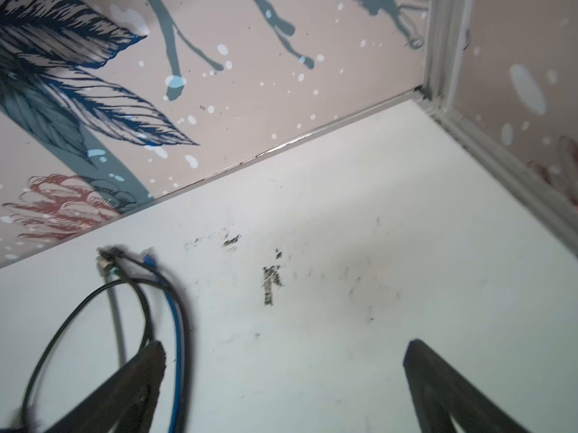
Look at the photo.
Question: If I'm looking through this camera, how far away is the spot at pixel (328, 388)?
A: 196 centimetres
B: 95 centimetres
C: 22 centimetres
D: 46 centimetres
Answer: C

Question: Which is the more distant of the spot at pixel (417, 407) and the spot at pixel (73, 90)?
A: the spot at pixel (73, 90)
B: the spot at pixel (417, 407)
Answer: A

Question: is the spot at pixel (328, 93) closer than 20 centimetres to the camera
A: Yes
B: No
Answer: B

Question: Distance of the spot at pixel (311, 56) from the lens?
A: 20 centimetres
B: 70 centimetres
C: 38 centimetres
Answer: C

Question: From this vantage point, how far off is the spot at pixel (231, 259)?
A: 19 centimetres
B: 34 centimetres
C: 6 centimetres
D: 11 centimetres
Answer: B

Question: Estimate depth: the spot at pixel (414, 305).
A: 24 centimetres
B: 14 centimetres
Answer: A

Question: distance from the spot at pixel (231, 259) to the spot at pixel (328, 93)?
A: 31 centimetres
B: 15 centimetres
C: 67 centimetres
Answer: A

